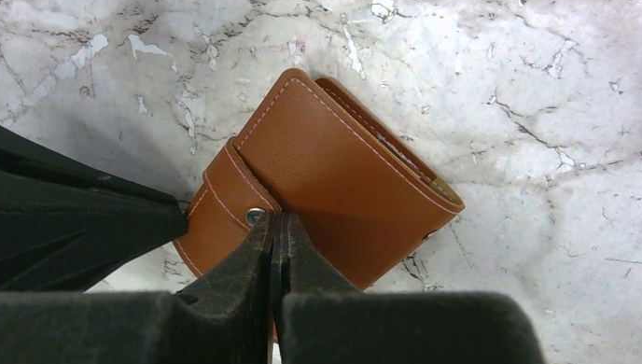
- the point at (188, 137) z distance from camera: 173 millimetres
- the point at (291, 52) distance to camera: 150 millimetres
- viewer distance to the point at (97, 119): 181 millimetres
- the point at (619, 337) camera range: 163 millimetres
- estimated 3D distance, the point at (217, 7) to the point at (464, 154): 107 millimetres
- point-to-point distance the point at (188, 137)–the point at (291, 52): 60 millimetres
